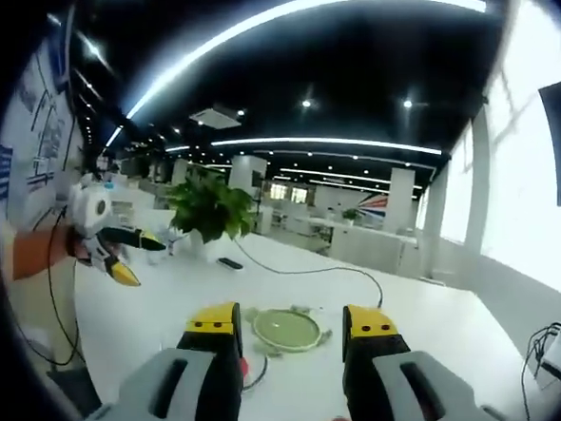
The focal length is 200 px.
Of the two, point 143,216 and the potted plant at 207,210, which is closest to the camera?
the potted plant at 207,210
distance camera point 233,67
Round it. Spell it out.
two hundred forty-eight centimetres
I want to know how far point 234,111 is from the camera. Round it. Spell it out.
three hundred eighty-four centimetres
Estimate depth: point 266,353. Round it. Spell it out.
thirty-two centimetres
In terms of distance to the camera, which is greater: point 253,95 or point 259,71?
point 253,95
How much distance lies between the potted plant at 207,210 and point 233,67, point to point? Round it. Spell it out.
two hundred ninety centimetres
